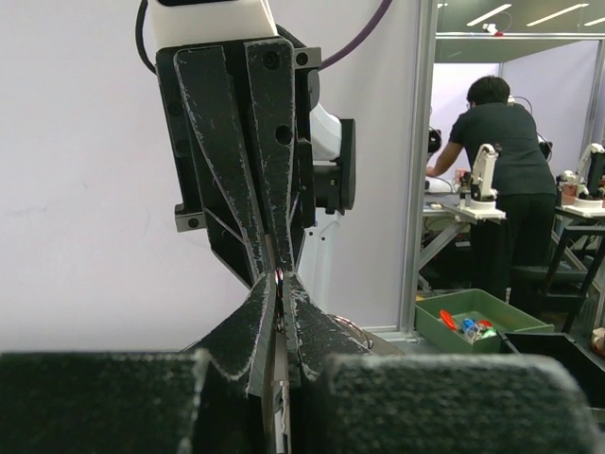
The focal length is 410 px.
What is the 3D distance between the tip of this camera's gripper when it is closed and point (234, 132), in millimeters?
73

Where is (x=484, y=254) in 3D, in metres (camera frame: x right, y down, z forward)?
(0.916, 0.141, 2.096)

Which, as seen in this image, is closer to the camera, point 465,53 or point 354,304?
point 354,304

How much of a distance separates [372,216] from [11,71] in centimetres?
71.8

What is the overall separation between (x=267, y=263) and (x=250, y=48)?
9.6 centimetres

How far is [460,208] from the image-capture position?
206.0 cm

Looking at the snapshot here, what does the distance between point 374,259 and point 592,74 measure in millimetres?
2421

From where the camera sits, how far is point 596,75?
2436 mm

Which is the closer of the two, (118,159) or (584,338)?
(118,159)

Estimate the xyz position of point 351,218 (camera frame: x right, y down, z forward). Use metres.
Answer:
(0.097, -0.016, 0.831)

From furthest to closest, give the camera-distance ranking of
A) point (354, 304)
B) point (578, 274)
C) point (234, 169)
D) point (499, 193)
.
point (499, 193) → point (578, 274) → point (354, 304) → point (234, 169)

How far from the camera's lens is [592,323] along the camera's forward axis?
249.7 cm

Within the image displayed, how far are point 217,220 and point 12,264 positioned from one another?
79.7cm

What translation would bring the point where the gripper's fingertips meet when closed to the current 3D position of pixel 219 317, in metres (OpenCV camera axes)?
(-0.170, 0.173, 0.720)

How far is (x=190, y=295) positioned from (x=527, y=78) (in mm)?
2812

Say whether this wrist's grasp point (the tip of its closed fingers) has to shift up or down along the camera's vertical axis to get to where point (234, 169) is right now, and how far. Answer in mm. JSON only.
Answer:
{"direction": "up", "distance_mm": 45}

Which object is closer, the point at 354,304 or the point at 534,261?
the point at 354,304

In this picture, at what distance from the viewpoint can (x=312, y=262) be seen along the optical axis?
553 mm

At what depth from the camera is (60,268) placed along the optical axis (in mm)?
806

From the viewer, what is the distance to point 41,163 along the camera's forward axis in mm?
750

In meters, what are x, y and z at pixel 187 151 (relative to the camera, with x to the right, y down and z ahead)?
(-0.059, -0.039, 0.210)

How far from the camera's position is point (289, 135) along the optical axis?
187mm

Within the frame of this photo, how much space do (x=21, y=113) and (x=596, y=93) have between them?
2.886 metres

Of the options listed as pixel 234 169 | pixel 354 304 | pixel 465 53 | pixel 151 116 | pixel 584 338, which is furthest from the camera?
pixel 465 53

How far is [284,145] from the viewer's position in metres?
0.185

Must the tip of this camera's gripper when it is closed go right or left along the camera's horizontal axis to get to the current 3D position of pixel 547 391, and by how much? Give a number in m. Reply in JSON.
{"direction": "right", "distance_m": 0.027}

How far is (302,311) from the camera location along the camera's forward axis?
0.104 metres
